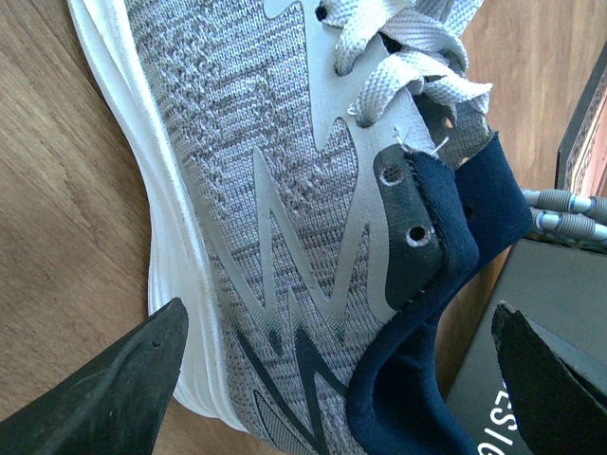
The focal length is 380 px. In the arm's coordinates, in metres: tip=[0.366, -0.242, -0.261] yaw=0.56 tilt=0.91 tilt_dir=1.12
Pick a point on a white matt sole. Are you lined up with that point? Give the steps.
White matt sole: at (162, 209)
Where the gripper would land if it went straight down: (336, 311)
Offset right in the image ≈ -0.015 m
Offset up in the image ≈ 0.025 m
Image right, in the arm's axes = (cos(yaw), sin(yaw)) = (cos(0.56), sin(0.56)) = (0.847, 0.531)
Image up, in the arm's axes = (-sin(yaw), cos(yaw)) = (-0.531, 0.847)
Move = offset right × image right + offset up × image up = -0.015 × (0.847, 0.531) + 0.025 × (-0.531, 0.847) = (-0.026, 0.013) m
Target = tip + move = (0.366, -0.242) + (-0.026, 0.013) = (0.340, -0.229) m
Length of the move = √((-0.026)² + 0.013²) = 0.029 m
Lined up (within 0.02 m)? 0.029 ≥ 0.02, so no
